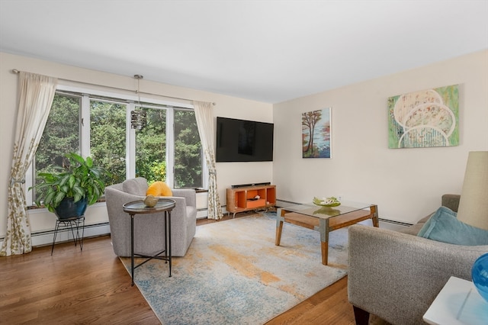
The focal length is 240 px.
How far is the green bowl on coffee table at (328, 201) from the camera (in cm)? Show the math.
Endpoints: (312, 202), (340, 201)
Physical span ≈ 37.9 cm
Span in pixels = √((340 − 312)² + (202 − 201)²) = 28 px
Distance from the camera = focal length × physical span / span in pixels = 240 × 37.9 / 28 = 324.9 cm
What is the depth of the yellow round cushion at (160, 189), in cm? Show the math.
Endpoints: (146, 192), (172, 192)
Physical span ≈ 35.0 cm
Span in pixels = 172 − 146 = 26 px
Distance from the camera = focal length × physical span / span in pixels = 240 × 35.0 / 26 = 323.1 cm
